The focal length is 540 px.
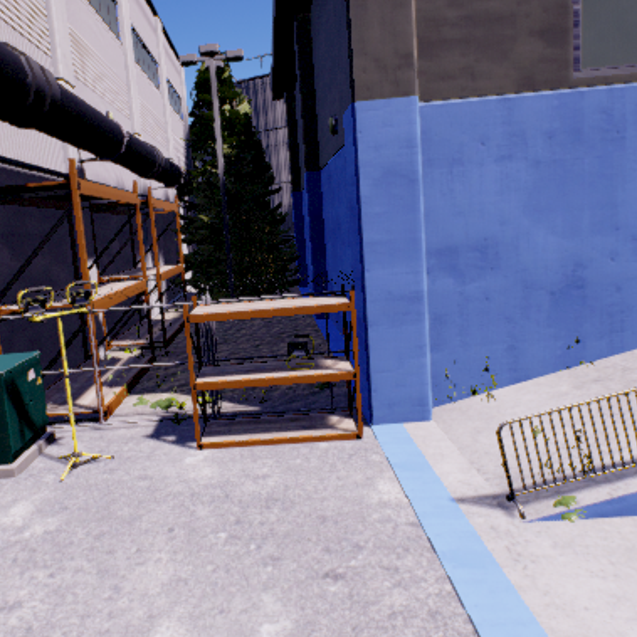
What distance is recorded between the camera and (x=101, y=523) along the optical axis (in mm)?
6221

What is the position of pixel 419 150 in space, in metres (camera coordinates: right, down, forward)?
(1.46, -2.56, 8.29)

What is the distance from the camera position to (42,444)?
8398 mm

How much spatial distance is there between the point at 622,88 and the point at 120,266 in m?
14.7

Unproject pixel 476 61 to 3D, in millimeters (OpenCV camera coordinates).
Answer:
(2397, -4031, 8616)

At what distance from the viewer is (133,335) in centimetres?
1695

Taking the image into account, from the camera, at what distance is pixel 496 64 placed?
28.4 feet

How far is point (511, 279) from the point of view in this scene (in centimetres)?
926

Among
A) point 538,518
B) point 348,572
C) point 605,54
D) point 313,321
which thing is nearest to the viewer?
point 348,572

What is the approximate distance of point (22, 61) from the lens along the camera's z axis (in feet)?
25.7

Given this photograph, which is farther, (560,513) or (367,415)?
(367,415)

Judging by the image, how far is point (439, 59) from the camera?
337 inches

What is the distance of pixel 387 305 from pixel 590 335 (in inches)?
139

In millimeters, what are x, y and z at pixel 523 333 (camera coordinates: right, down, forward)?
(3297, 219, 9433)

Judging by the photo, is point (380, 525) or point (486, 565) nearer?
point (486, 565)

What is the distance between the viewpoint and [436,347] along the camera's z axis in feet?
30.6

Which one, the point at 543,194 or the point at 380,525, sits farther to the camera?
the point at 543,194

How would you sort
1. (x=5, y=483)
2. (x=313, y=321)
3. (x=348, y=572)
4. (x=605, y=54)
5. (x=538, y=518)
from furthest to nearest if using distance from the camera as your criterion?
(x=313, y=321) → (x=605, y=54) → (x=5, y=483) → (x=538, y=518) → (x=348, y=572)

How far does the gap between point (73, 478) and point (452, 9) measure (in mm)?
9059

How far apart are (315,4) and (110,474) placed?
14340 mm

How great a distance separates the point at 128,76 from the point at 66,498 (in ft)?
61.2

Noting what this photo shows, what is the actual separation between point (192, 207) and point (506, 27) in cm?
1978

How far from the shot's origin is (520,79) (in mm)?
8728
